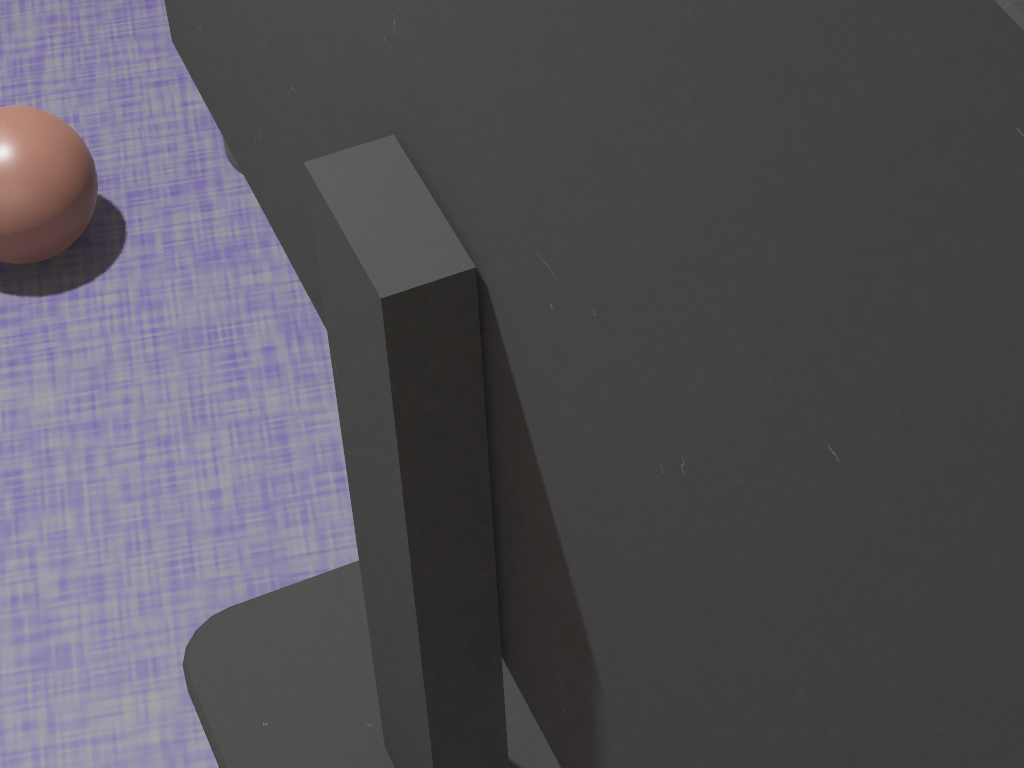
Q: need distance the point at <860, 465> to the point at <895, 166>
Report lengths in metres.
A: 0.064 meters.
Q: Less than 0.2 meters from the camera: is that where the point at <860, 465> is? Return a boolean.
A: False
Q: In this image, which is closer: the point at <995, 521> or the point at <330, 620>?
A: The point at <995, 521>.
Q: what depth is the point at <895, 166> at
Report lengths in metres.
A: 0.314 meters.
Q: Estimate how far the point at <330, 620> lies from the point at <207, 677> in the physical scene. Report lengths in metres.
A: 0.049 meters.
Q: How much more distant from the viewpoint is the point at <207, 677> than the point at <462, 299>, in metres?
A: 0.244 meters.
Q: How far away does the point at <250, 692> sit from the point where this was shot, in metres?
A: 0.788 meters.
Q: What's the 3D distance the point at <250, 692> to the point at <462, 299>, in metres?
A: 0.284 meters.
